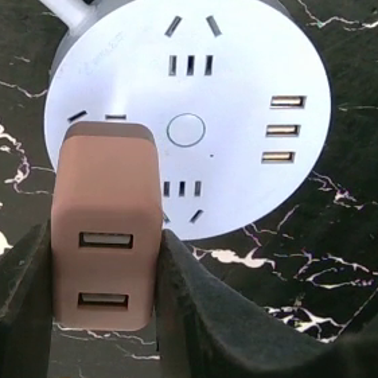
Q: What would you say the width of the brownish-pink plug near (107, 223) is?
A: My estimate is 2.5 centimeters.
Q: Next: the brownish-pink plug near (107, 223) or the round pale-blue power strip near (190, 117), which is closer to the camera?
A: It's the brownish-pink plug.
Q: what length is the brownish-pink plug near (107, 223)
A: My estimate is 5.4 centimeters.
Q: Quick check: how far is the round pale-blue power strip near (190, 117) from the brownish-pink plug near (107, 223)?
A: The distance is about 8.8 centimeters.
